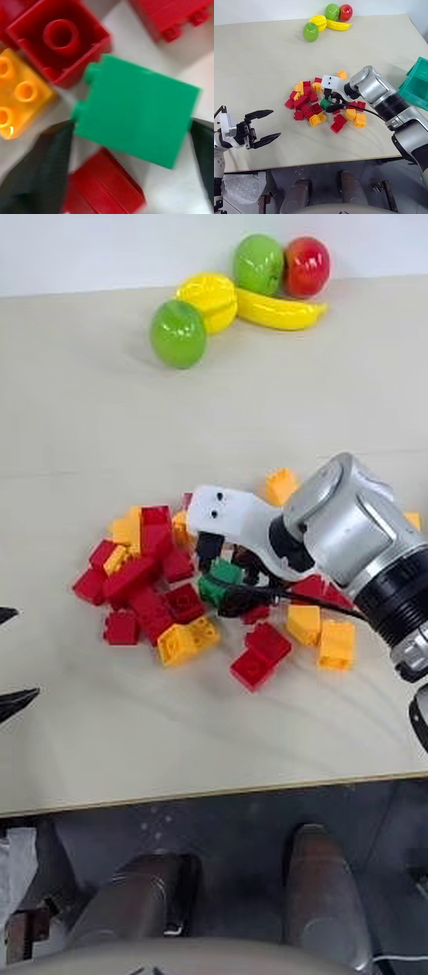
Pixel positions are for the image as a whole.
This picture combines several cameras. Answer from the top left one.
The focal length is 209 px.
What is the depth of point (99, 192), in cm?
9.7
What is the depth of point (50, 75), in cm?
9.1
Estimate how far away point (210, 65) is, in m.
0.11
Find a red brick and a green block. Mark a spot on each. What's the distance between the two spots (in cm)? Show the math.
Red brick: pixel (56, 37), depth ~ 9.5 cm
Green block: pixel (135, 116), depth ~ 8.6 cm
Gap in the image plane ~ 5.0 cm
Depth gap = 9.5 - 8.6 = 0.9 cm
Distance = sqrt(gap in the image plane**2 + depth gap**2) = sqrt(5.0**2 + 0.9**2) = 5.1 cm
